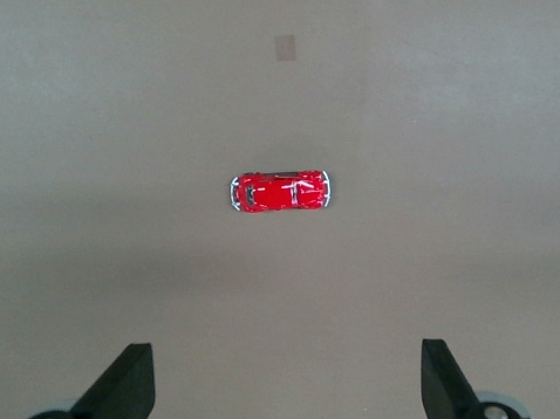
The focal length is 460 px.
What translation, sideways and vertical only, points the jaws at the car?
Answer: left: 2.9 centimeters, up: 1.7 centimeters
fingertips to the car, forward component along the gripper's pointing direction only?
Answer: 36.5 centimeters
